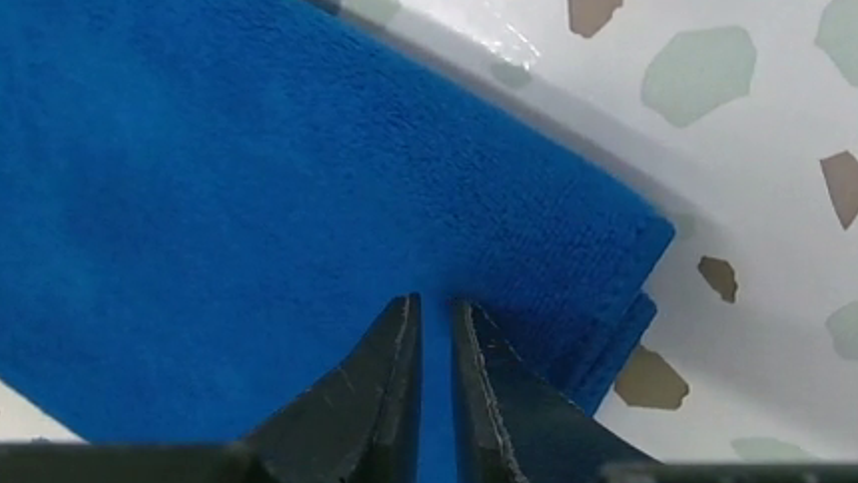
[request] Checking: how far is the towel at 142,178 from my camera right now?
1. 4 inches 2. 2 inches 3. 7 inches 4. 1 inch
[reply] 3.
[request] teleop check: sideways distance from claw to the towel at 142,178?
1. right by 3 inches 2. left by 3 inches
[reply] 2.
